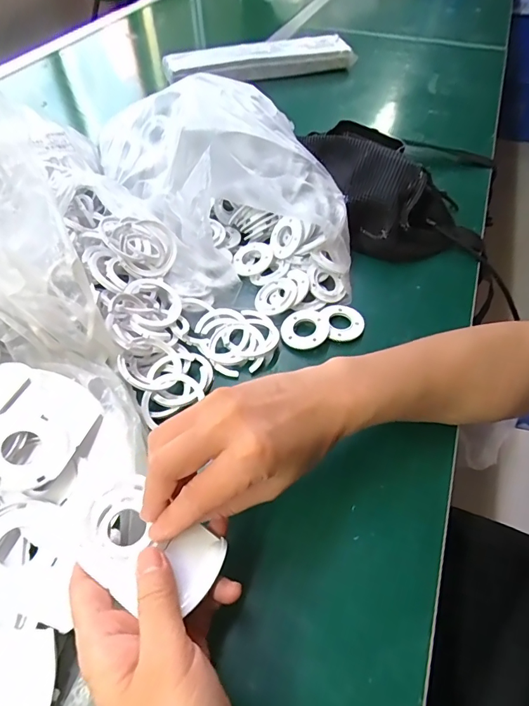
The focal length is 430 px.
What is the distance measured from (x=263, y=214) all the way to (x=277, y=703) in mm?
413

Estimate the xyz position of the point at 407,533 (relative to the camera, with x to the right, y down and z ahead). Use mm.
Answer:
(100, 126, 298)

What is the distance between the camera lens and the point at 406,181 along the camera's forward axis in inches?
18.86

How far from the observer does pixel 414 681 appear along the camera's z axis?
242 mm

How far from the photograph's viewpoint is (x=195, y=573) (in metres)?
0.238

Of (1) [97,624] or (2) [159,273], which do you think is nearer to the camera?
(1) [97,624]

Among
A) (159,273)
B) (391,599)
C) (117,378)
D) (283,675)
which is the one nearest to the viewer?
(283,675)

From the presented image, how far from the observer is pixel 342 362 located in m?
0.289

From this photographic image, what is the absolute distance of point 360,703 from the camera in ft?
0.769

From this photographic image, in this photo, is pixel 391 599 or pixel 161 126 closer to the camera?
pixel 391 599

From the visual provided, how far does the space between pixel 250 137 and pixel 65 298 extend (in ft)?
0.827

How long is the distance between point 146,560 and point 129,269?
26.5 cm

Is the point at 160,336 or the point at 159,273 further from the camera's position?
the point at 159,273

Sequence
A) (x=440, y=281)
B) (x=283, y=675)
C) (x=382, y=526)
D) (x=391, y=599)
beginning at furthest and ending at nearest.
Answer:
(x=440, y=281) > (x=382, y=526) > (x=391, y=599) > (x=283, y=675)

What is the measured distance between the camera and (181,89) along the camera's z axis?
495 millimetres

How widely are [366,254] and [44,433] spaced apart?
0.370 metres

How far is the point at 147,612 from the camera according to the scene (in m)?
0.206

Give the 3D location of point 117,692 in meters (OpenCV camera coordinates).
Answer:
(-0.064, 0.146, 0.184)

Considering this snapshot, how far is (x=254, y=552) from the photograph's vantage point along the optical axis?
28.3cm

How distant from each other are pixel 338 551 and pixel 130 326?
241mm

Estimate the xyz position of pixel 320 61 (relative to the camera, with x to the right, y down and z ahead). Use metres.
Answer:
(0.128, -0.666, 0.974)

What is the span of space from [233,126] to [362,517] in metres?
0.382

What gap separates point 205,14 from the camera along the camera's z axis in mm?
1644
